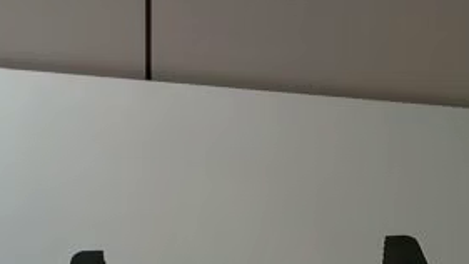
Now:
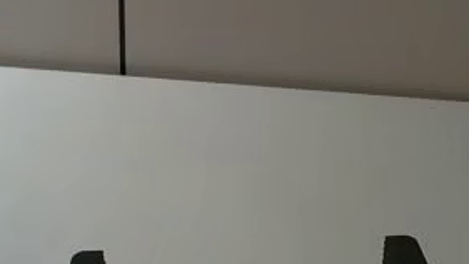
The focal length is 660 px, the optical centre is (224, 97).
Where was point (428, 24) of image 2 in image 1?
[456, 31]
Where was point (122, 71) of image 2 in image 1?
[148, 75]
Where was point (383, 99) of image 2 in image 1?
[409, 107]
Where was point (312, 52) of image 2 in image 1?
[339, 59]
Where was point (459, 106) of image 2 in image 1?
out of view
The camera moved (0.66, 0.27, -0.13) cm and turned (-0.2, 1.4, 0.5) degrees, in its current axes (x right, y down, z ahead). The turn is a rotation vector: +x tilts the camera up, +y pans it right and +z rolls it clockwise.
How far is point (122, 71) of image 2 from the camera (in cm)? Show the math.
In image 1: (148, 75)
Lens distortion: small
Without the rotation = (148, 75) rotated by (0.2, -1.4, -0.5) degrees = (131, 73)
Disparity in x = 131 − 122 = 9 px, too small to triangulate
Estimated depth ≈ 51.8 cm
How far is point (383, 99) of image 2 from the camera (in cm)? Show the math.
In image 1: (409, 107)
Lens distortion: small
Without the rotation = (409, 107) rotated by (0.2, -1.4, -0.5) degrees = (392, 103)
Disparity in x = 392 − 383 = 9 px, too small to triangulate
Estimated depth ≈ 49.7 cm
